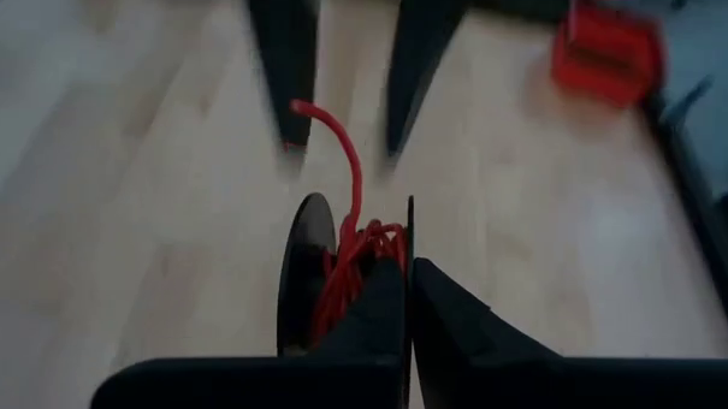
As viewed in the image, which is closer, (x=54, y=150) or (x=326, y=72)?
(x=54, y=150)

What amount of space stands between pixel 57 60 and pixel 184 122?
0.14m

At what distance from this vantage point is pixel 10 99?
33.5 centimetres

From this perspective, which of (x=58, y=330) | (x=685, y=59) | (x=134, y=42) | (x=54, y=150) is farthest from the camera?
(x=685, y=59)

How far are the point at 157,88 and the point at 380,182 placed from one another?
0.745 ft

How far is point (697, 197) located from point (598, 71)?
161 mm

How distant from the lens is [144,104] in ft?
1.16

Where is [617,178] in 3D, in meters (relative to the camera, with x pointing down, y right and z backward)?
(-0.026, 0.258, -0.389)

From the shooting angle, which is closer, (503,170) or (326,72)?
(503,170)

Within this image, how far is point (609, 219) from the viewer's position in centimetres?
36.0

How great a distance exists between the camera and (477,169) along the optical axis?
36.9cm

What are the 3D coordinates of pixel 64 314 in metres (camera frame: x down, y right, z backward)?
(0.072, -0.196, -0.254)

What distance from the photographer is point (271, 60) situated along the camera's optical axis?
0.12 meters

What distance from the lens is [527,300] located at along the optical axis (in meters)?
0.31

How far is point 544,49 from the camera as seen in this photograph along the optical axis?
0.48 m

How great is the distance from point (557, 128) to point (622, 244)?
5.48 inches

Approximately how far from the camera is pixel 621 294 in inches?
12.62
